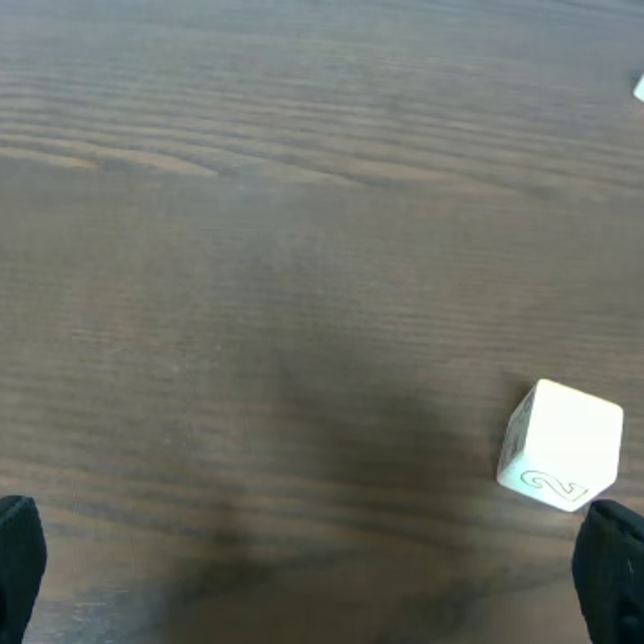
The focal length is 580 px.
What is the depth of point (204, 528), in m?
0.19
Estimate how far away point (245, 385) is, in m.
0.23
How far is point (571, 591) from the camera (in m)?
0.19
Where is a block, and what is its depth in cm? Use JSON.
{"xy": [564, 426], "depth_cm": 18.9}
